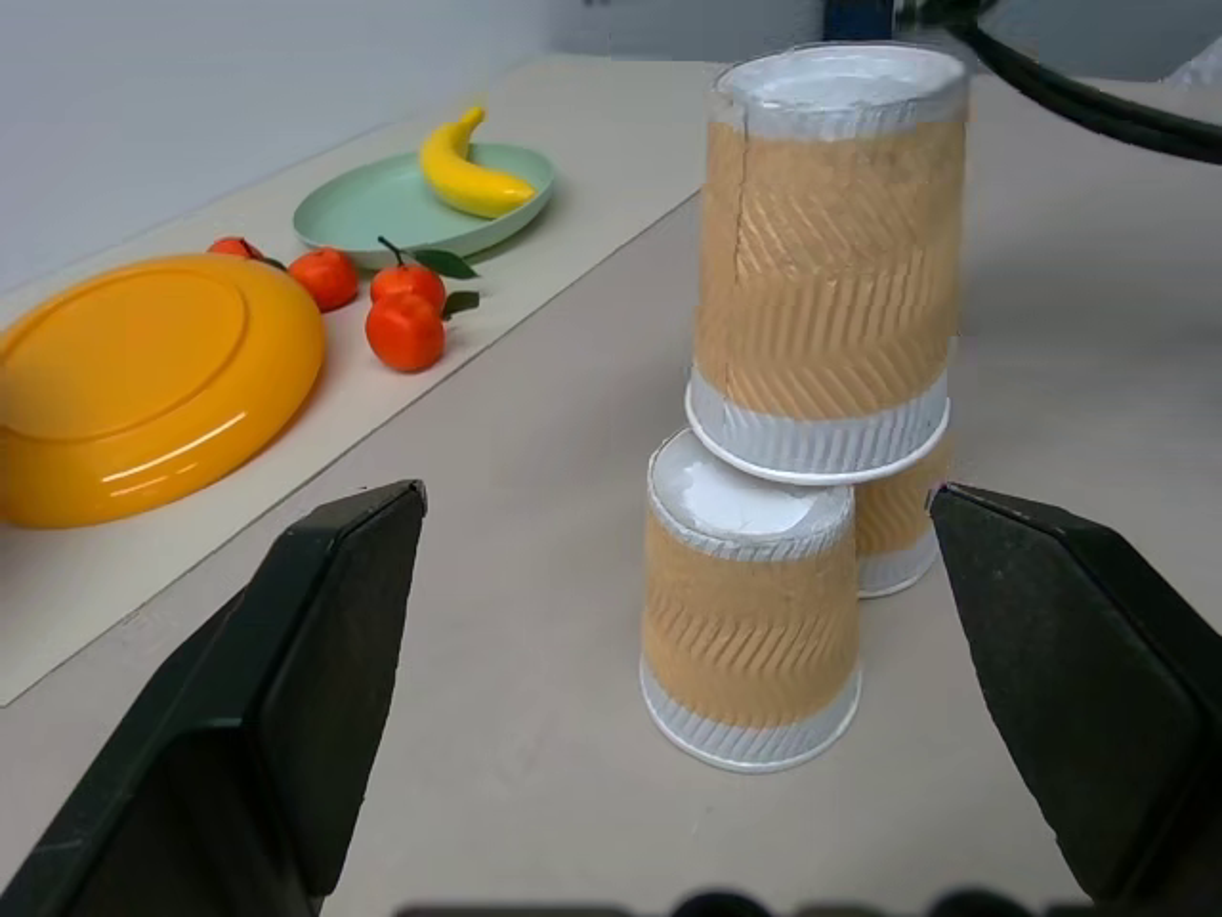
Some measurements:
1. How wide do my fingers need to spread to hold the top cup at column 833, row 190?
about 57 millimetres
